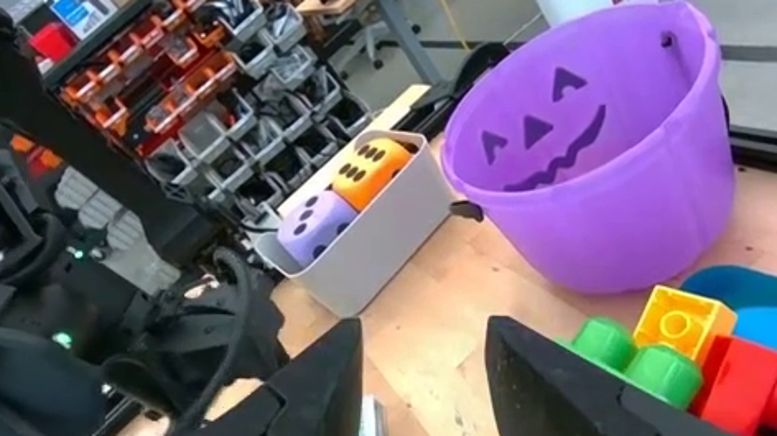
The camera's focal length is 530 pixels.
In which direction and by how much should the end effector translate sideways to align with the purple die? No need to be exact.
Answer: That's 71 mm to the left.
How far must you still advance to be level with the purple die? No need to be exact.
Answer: 417 mm from the fingertips.
